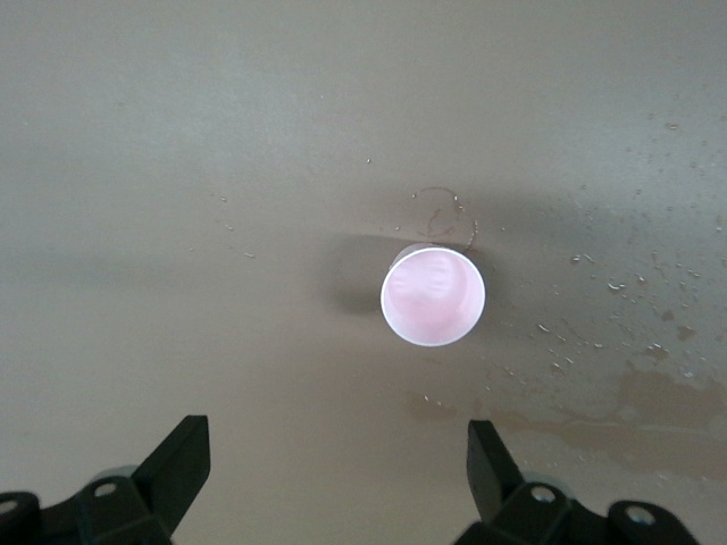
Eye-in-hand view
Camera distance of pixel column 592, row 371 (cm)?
I'd estimate 42.9 cm.
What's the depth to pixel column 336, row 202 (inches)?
I'd say 15.5 in.
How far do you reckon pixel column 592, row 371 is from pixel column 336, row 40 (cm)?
Just about 38.4 cm.
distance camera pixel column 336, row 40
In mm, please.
Roughly 360 mm.
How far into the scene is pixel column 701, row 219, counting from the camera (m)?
Pixel column 701, row 219 sits about 0.390 m away.
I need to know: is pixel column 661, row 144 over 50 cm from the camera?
no
